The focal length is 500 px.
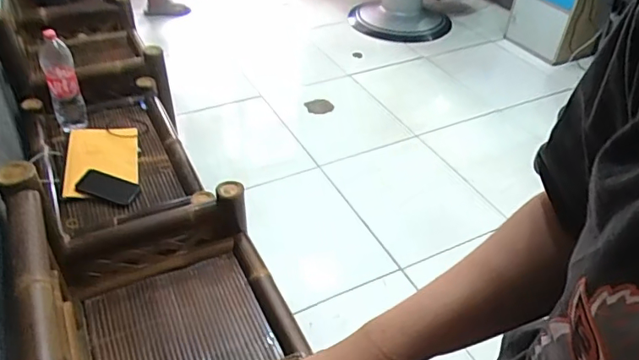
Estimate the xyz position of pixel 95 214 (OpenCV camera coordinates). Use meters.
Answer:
(-0.572, 0.088, 1.291)

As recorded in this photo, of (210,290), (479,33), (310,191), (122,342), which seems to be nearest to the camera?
(122,342)

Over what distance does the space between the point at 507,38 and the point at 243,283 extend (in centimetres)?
205.8

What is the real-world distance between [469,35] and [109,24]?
1721 mm

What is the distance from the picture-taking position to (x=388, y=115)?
7.127 feet

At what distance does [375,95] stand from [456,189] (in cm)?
58.0

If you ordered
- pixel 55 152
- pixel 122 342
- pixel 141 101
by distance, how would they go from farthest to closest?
pixel 141 101, pixel 55 152, pixel 122 342

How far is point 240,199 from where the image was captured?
1.24m

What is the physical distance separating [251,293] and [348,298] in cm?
46.0

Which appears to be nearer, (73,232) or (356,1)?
(73,232)

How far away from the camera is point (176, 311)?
3.741 feet

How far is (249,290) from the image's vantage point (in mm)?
1198

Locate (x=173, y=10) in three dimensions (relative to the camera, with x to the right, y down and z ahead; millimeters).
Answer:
(-784, -911, 2714)

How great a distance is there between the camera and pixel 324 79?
2321 mm

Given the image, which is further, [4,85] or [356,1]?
[356,1]

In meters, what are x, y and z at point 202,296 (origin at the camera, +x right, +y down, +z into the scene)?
(-0.272, 0.270, 1.172)

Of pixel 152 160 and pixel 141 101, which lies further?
pixel 141 101

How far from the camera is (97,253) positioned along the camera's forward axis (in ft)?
3.76

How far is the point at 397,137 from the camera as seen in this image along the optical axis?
2.10 metres

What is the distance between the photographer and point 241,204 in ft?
4.11

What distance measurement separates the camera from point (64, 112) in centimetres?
141.5

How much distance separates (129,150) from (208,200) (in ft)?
1.03

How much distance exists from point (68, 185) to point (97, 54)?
69.2 centimetres
